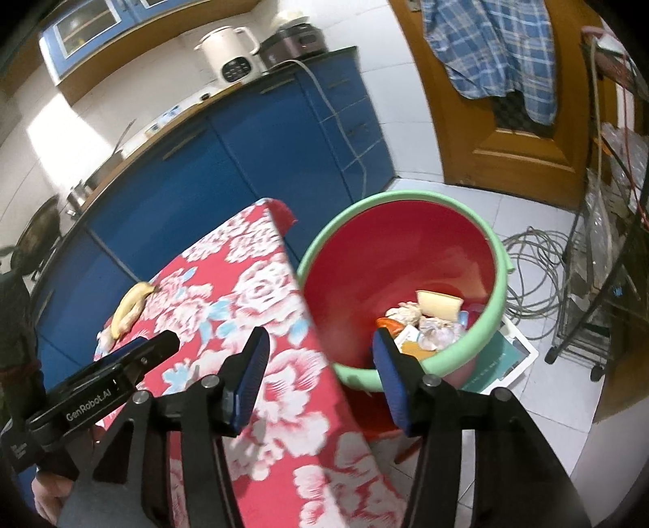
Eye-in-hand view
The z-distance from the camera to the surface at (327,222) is 106 cm.
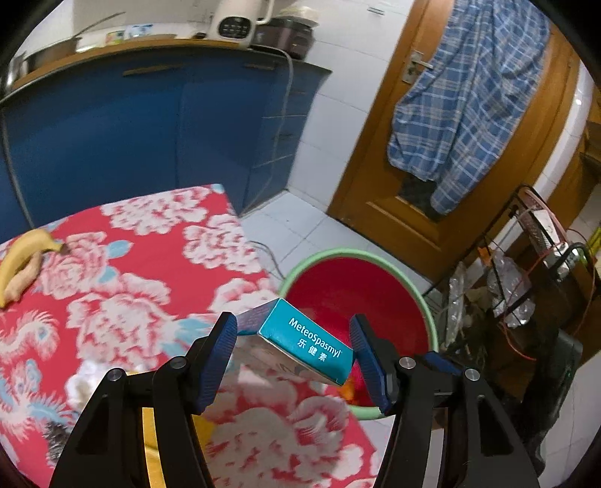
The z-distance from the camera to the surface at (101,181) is 40 cm.
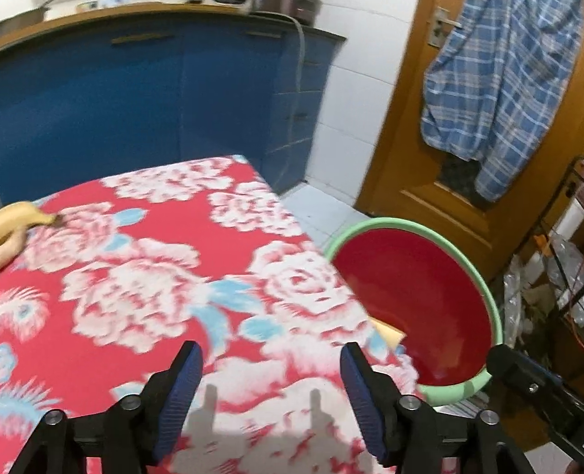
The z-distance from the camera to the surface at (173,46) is 49 cm.
